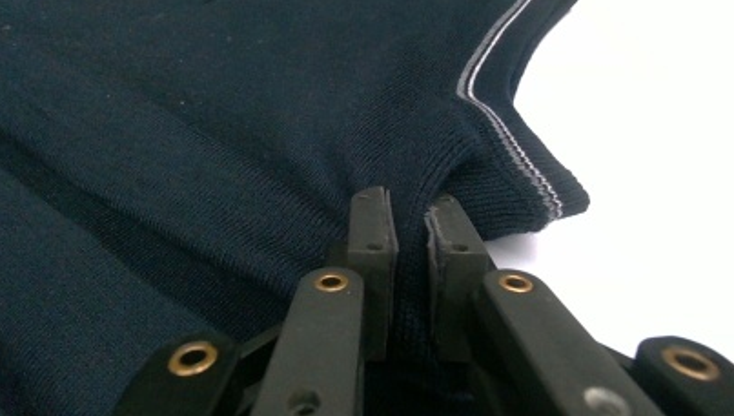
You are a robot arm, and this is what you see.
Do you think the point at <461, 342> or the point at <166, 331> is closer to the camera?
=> the point at <461, 342>
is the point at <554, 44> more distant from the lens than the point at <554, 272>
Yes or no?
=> yes
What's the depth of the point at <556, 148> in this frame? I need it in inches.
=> 7.2 inches
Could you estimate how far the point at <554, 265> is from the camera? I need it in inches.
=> 5.5 inches
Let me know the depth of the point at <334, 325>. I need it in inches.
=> 2.4 inches
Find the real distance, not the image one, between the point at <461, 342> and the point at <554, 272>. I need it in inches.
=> 2.9 inches
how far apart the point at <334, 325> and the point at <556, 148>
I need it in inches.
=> 6.3 inches
